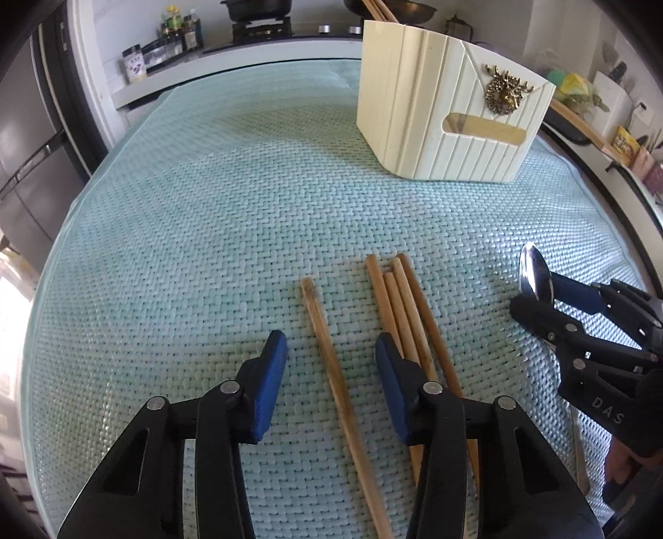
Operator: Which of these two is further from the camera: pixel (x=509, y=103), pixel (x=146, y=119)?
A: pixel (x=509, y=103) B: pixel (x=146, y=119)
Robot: B: pixel (x=146, y=119)
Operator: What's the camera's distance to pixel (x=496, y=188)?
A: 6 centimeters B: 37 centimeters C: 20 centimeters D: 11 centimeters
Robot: C: 20 centimeters
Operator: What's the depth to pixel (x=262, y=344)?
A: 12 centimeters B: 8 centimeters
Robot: A: 12 centimeters
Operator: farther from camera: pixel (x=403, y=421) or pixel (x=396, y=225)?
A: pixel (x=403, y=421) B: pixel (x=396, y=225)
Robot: B: pixel (x=396, y=225)
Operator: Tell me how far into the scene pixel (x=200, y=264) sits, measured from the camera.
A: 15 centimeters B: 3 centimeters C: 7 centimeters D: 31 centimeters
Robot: A: 15 centimeters
